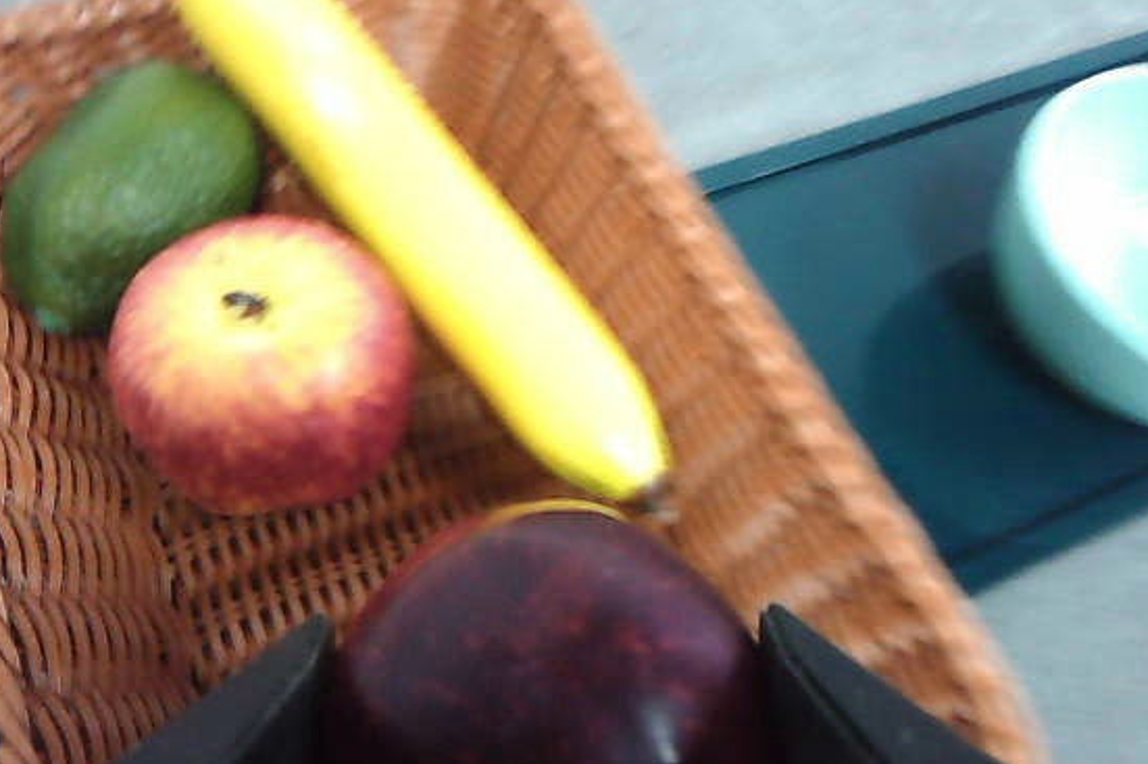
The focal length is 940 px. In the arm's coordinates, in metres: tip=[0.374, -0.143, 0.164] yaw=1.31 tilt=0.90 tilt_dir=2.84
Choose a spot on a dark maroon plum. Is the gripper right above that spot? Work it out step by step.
Dark maroon plum: at (546, 712)
Going straight down, the gripper lands at: (558, 638)
Error right in the picture ≈ -0.002 m
Error up in the picture ≈ -0.014 m
Picture right, in the arm's axes = (cos(yaw), sin(yaw)) = (cos(1.31), sin(1.31)) = (0.258, 0.966)
Picture up, in the arm's axes = (-sin(yaw), cos(yaw)) = (-0.966, 0.258)
Move = error right * picture right + error up * picture up = -0.002 * (0.258, 0.966) + (-0.014) * (-0.966, 0.258) = (0.013, -0.006) m
Target = tip + move = (0.374, -0.143) + (0.013, -0.006) = (0.387, -0.149) m
Distance to move = sqrt(0.013^2 + (-0.006)^2) = 0.014 m
Lined up (within 0.02 m)? 0.014 < 0.02, so yes
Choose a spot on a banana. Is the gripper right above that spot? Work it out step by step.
Banana: at (519, 327)
Going straight down, the gripper lands at: (558, 638)
Error right in the picture ≈ -0.005 m
Error up in the picture ≈ 0.104 m
Picture right, in the arm's axes = (cos(yaw), sin(yaw)) = (cos(1.31), sin(1.31)) = (0.258, 0.966)
Picture up, in the arm's axes = (-sin(yaw), cos(yaw)) = (-0.966, 0.258)
Move = error right * picture right + error up * picture up = -0.005 * (0.258, 0.966) + 0.104 * (-0.966, 0.258) = (-0.102, 0.022) m
Target = tip + move = (0.374, -0.143) + (-0.102, 0.022) = (0.272, -0.121) m
Distance to move = sqrt((-0.102)^2 + 0.022^2) = 0.104 m
Lined up (within 0.02 m)? 0.104 >= 0.02, so no
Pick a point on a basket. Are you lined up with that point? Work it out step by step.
Basket: at (98, 602)
Going straight down, the gripper lands at: (558, 638)
Error right in the picture ≈ -0.101 m
Error up in the picture ≈ 0.037 m
Picture right, in the arm's axes = (cos(yaw), sin(yaw)) = (cos(1.31), sin(1.31)) = (0.258, 0.966)
Picture up, in the arm's axes = (-sin(yaw), cos(yaw)) = (-0.966, 0.258)
Move = error right * picture right + error up * picture up = -0.101 * (0.258, 0.966) + 0.037 * (-0.966, 0.258) = (-0.062, -0.088) m
Target = tip + move = (0.374, -0.143) + (-0.062, -0.088) = (0.312, -0.231) m
Distance to move = sqrt((-0.062)^2 + (-0.088)^2) = 0.108 m
Lined up (within 0.02 m)? 0.108 >= 0.02, so no
